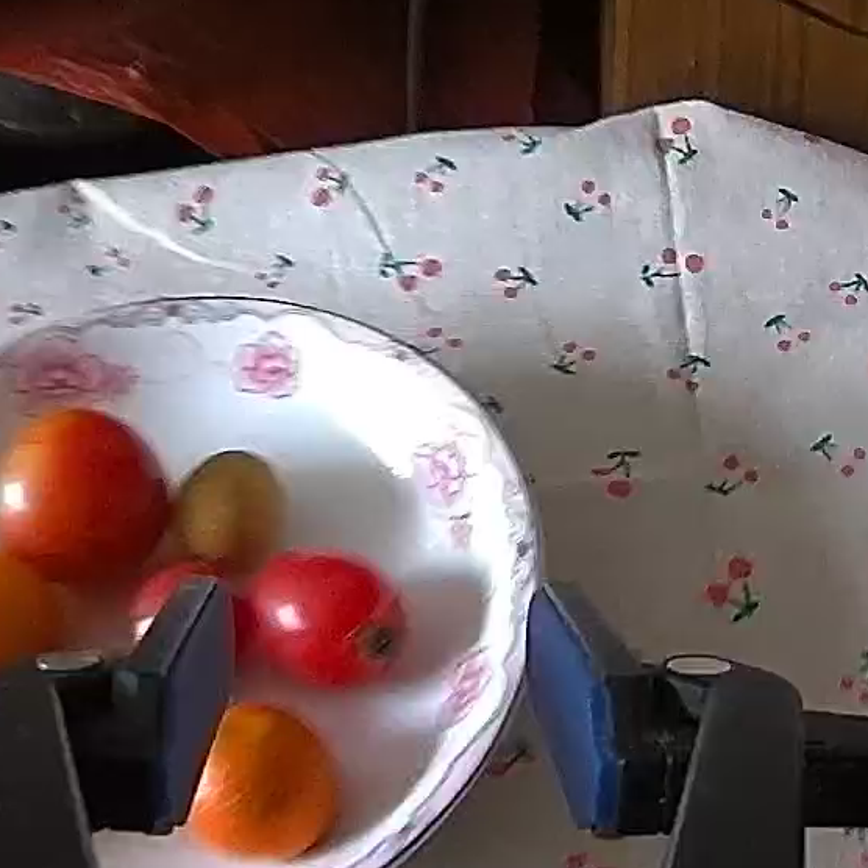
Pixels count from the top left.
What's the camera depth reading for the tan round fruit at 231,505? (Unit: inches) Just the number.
10.4
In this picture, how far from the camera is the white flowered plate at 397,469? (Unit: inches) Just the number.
11.1
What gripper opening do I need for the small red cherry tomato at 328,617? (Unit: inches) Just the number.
1.3
